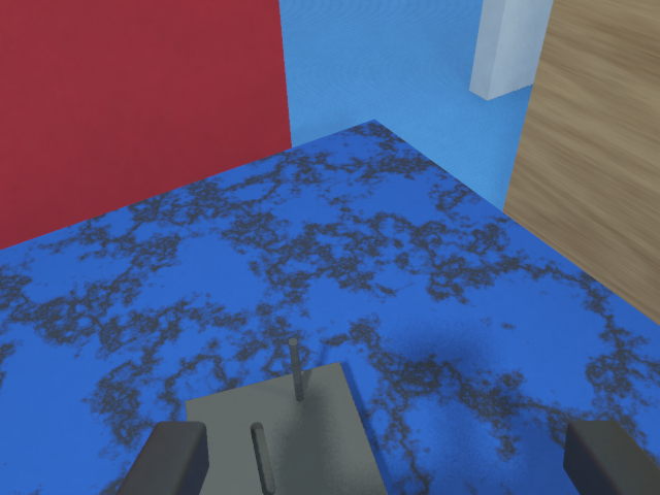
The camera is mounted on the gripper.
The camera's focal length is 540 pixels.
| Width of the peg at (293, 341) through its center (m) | 0.004 |
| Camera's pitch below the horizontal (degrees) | 43 |
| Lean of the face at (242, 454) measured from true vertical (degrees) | 90 |
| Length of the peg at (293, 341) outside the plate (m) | 0.049 |
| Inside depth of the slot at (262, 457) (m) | 0.007 |
